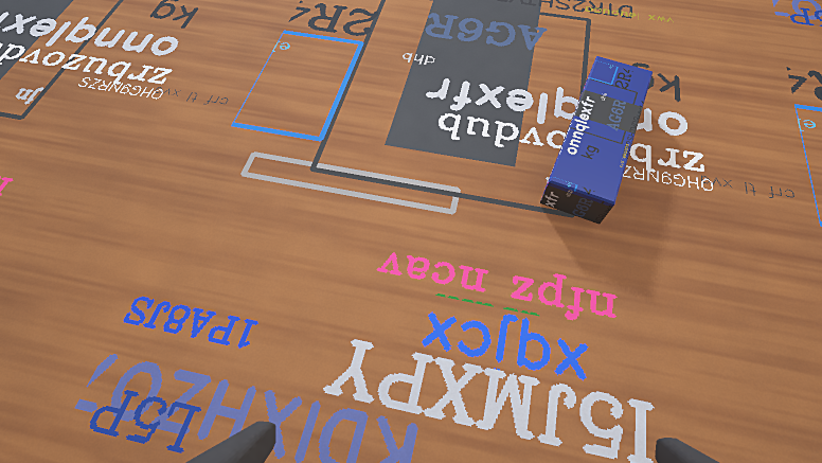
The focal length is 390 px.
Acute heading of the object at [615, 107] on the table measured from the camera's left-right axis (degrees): 65
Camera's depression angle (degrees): 62
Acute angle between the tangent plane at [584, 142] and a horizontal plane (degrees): 0
